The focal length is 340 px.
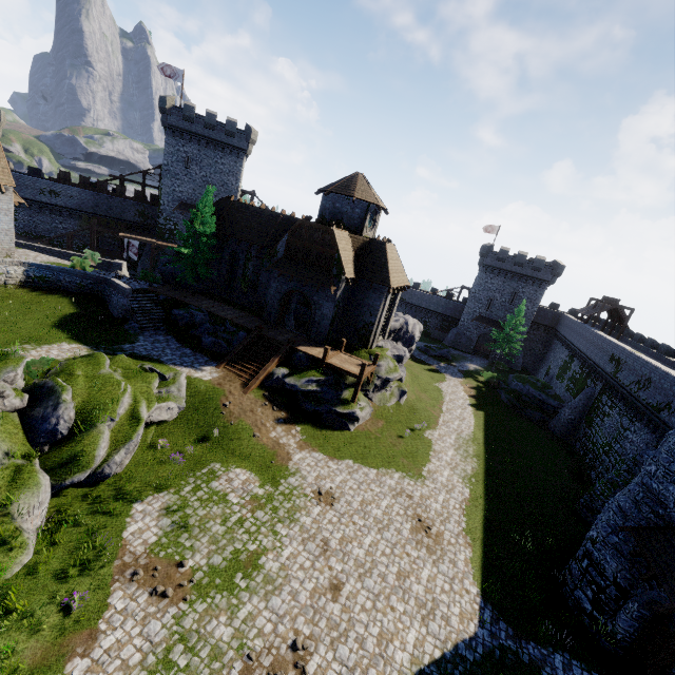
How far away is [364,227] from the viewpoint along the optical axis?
28688 millimetres

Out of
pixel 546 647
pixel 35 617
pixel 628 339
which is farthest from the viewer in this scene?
pixel 628 339

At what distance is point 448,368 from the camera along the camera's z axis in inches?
1752

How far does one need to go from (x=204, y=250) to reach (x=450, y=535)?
29.5 meters

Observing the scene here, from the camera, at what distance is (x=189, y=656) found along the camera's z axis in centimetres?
1023

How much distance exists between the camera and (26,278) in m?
26.1

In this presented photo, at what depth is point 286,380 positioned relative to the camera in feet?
76.5

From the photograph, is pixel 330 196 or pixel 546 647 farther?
pixel 330 196

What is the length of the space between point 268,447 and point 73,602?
1041 cm

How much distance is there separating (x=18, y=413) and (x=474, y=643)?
20947 mm

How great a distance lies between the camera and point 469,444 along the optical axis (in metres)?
27.0

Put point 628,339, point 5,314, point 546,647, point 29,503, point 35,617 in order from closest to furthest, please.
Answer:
1. point 35,617
2. point 29,503
3. point 546,647
4. point 5,314
5. point 628,339

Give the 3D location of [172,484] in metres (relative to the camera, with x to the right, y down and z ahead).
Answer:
(-7.83, 6.98, 16.02)

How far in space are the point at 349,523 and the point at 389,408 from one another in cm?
1244

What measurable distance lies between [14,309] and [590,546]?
3746 centimetres

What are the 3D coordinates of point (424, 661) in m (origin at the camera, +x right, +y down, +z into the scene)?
(3.06, 11.40, 11.87)

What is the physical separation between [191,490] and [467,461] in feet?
61.0

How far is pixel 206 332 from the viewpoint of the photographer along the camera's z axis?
26.0 meters

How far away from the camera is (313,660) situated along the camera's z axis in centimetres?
1093

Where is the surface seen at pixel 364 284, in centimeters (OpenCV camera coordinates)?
(225, -446, 2823)

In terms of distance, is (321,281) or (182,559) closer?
(182,559)

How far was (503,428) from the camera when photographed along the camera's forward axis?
104ft

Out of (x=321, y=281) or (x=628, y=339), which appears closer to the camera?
(x=321, y=281)
